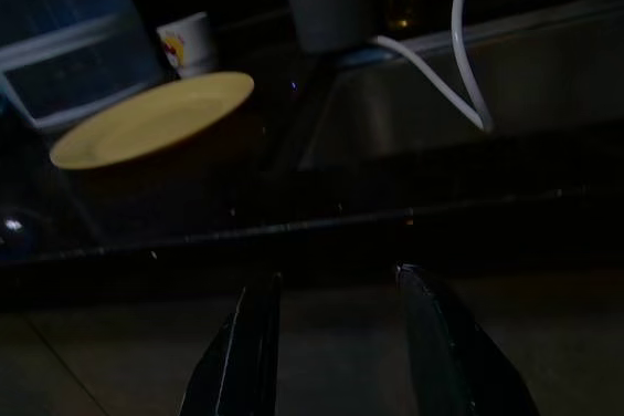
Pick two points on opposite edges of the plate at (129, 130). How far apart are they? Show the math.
Actual span ~ 20.7 cm
Endpoints: (53, 162), (252, 80)
Span in the image = sqrt((252 - 53)**2 + (162 - 80)**2) = 215 px
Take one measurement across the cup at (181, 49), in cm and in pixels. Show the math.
Actual span ~ 7.2 cm
Endpoints: (166, 55), (211, 39)
Span in the image = sqrt((211 - 166)**2 + (55 - 39)**2) = 48 px
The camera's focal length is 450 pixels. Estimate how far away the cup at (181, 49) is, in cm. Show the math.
Depth = focal length * actual span / span in the image = 450 * 7.2 / 48 = 67.5 cm
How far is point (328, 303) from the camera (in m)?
0.282
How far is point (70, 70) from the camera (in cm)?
61.9
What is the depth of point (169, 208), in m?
0.300
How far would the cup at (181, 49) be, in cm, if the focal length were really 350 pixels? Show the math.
Depth = focal length * actual span / span in the image = 350 * 7.2 / 48 = 52.5 cm
